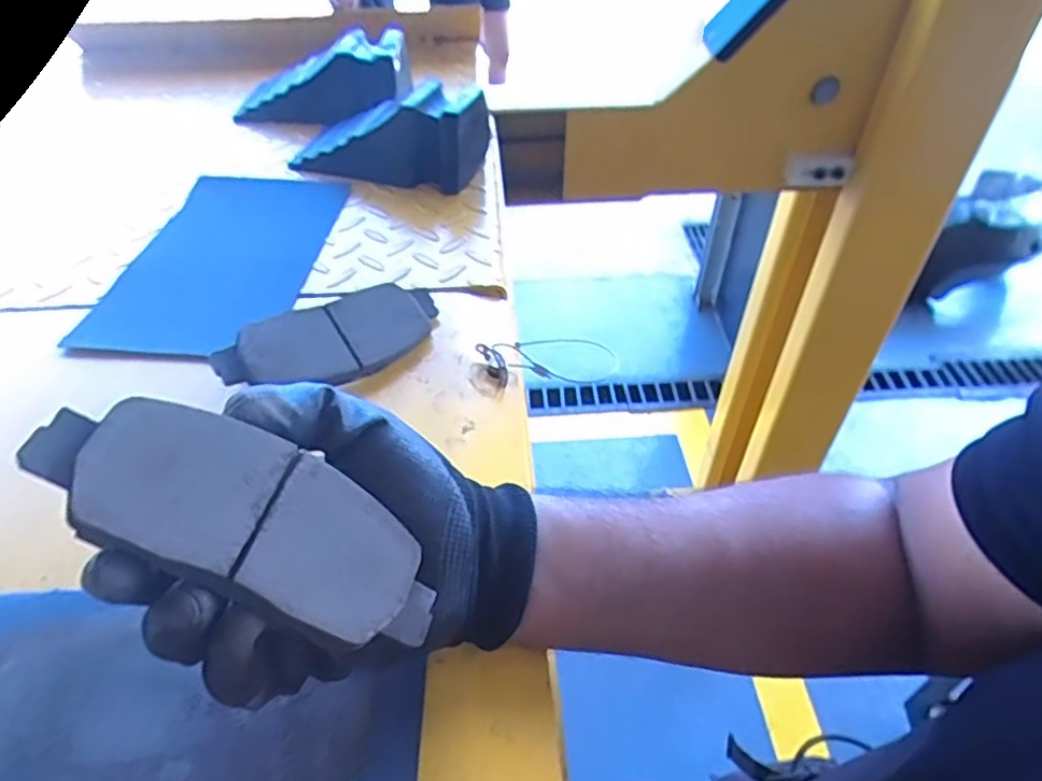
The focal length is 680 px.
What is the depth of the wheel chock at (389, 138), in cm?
59.5
